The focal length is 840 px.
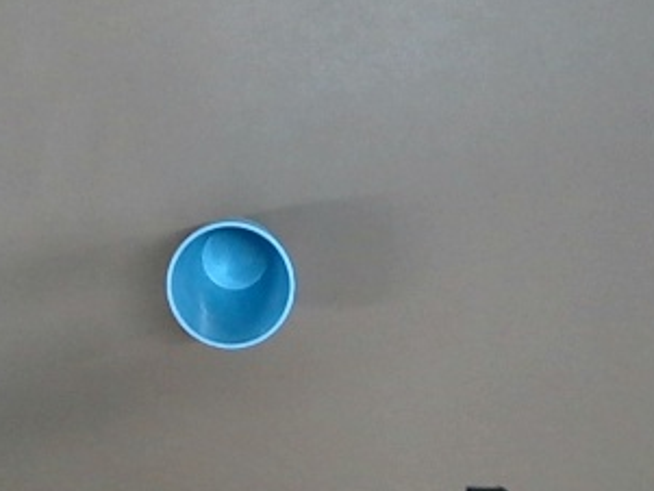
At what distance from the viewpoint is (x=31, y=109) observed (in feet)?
1.93

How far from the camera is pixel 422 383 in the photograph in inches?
25.16

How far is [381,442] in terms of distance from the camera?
25.38 inches

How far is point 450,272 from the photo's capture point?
2.055 ft

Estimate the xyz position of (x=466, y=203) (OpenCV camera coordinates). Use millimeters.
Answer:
(100, -31, 618)

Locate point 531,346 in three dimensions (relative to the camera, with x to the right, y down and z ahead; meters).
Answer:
(0.150, 0.074, 0.639)

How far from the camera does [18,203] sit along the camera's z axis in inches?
23.59

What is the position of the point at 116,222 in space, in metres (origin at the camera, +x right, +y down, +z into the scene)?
(-0.154, -0.017, 0.606)

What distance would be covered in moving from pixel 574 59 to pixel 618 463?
305 mm

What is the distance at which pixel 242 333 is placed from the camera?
1.850ft

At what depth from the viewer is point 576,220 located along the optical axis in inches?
24.63

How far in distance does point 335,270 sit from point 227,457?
0.16 metres

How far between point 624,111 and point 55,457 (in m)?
0.49

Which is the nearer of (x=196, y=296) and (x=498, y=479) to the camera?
(x=196, y=296)

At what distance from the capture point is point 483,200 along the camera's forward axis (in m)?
0.62

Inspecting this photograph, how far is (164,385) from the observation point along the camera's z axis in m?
0.63

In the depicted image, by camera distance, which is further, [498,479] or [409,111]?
[498,479]

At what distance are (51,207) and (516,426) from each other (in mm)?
382

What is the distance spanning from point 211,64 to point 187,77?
0.064 feet

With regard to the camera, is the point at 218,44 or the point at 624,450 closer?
the point at 218,44

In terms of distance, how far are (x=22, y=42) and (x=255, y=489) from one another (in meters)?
0.37
